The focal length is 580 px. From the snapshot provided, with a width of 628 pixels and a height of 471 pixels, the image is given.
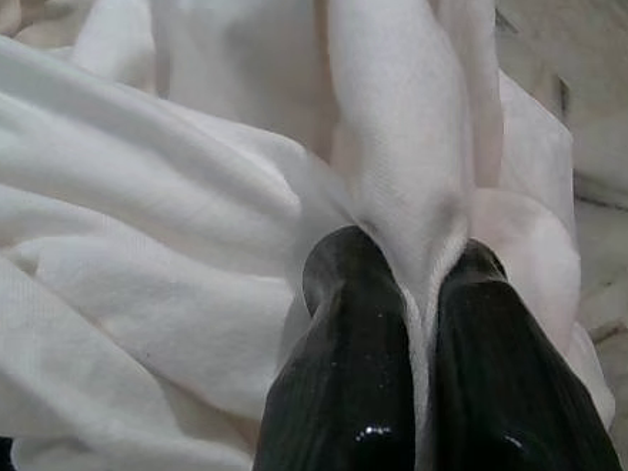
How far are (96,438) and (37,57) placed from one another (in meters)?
0.076

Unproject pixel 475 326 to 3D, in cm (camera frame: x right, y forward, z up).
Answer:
(1.9, 6.6, -1.1)

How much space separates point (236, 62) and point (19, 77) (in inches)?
1.68

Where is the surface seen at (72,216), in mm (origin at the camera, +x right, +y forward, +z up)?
(-44, 108, 3)

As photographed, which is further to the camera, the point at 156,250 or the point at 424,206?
the point at 156,250

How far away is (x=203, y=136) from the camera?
0.365 feet

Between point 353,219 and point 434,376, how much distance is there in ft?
0.096

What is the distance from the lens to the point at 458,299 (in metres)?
0.069

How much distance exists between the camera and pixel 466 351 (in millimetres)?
64

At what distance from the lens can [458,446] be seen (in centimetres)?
6.0

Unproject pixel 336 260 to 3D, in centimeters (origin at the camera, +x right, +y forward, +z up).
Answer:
(0.3, 7.7, -0.3)

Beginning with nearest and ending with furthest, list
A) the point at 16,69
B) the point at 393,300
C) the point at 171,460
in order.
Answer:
the point at 393,300 → the point at 171,460 → the point at 16,69

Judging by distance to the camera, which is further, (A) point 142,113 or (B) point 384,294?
(A) point 142,113

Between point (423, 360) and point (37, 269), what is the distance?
0.070m

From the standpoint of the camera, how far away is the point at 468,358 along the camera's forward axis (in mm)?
63

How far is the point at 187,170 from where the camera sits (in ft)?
0.362

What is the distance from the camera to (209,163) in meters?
0.109

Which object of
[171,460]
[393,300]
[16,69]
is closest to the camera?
[393,300]

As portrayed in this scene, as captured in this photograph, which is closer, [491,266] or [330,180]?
[491,266]

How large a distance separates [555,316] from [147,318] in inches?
3.05

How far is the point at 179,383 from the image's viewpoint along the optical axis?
9.8 cm

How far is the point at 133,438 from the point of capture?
0.095 metres
